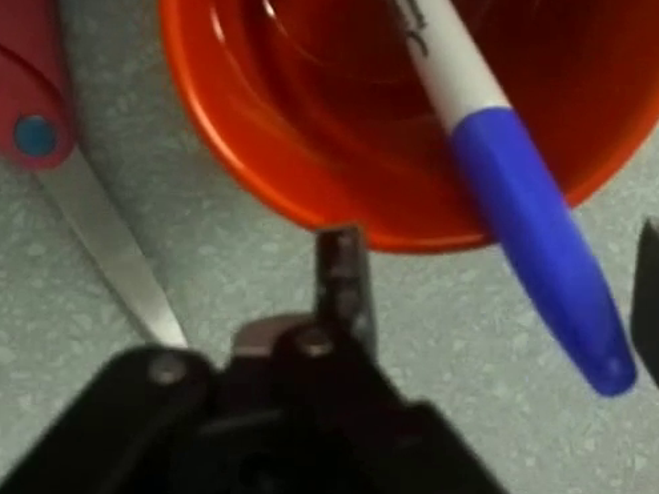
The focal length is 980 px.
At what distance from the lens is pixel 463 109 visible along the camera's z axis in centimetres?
15.2

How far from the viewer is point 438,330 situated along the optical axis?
0.882ft

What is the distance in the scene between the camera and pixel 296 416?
4.56 inches

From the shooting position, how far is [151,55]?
23.5 centimetres

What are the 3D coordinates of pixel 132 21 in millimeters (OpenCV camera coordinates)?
(-48, -54, 232)

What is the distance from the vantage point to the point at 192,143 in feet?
0.80

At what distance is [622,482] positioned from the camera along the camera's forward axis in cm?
29.1

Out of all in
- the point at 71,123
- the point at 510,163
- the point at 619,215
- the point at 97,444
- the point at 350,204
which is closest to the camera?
the point at 97,444

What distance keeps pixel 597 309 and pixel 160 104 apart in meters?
0.14

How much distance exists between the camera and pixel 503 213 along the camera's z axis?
144 mm

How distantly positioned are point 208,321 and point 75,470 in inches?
6.33

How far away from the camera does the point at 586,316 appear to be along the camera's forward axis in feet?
0.45

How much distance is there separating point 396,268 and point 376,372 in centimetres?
14.2

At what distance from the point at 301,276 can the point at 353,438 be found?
0.16 meters

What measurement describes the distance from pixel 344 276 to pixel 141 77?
112 millimetres

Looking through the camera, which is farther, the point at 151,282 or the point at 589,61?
the point at 151,282

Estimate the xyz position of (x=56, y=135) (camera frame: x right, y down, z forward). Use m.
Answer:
(-0.065, -0.027, 0.231)

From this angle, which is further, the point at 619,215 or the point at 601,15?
the point at 619,215

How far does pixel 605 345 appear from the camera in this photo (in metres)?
0.14

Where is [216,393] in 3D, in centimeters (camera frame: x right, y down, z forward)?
(-1.4, 1.8, 12.2)

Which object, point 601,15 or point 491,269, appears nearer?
point 601,15

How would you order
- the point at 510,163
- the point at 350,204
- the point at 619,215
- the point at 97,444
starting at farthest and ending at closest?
1. the point at 619,215
2. the point at 350,204
3. the point at 510,163
4. the point at 97,444
